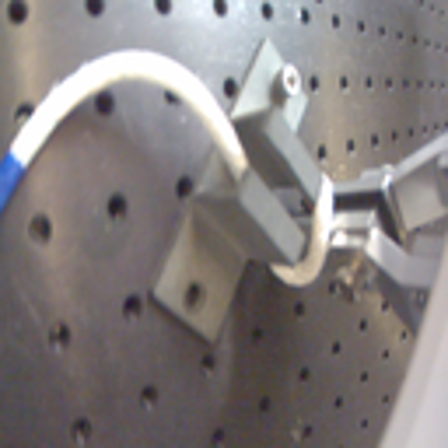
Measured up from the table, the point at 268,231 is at 3 cm.
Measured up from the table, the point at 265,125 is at 3 cm.
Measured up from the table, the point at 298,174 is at 3 cm.
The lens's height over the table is 11 cm.
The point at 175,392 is 0 cm above the table.
